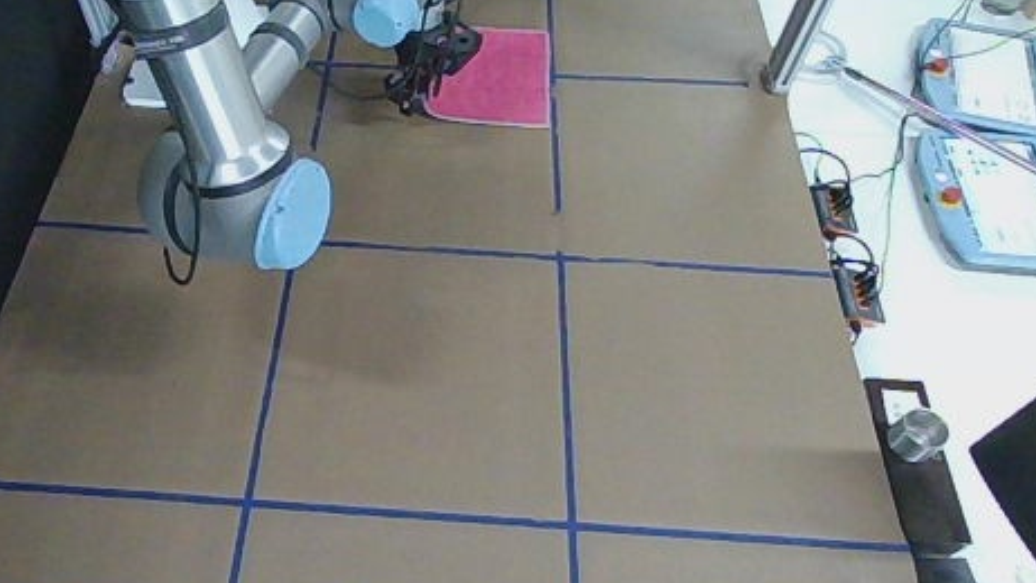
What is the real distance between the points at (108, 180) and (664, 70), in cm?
97.4
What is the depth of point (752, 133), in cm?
138.6
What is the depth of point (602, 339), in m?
1.153
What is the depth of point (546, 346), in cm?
114.8
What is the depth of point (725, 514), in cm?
101.4
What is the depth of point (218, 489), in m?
1.029
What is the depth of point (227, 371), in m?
1.124
